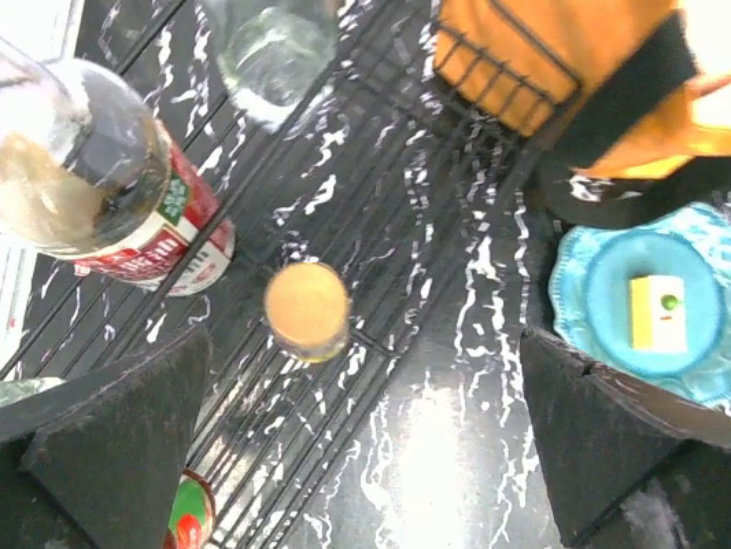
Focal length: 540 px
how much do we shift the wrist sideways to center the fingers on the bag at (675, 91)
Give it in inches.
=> right by 5.8 inches
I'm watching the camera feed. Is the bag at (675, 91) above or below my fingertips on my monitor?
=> above
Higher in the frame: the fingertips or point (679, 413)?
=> the fingertips
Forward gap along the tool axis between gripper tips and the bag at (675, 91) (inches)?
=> 5.8 inches
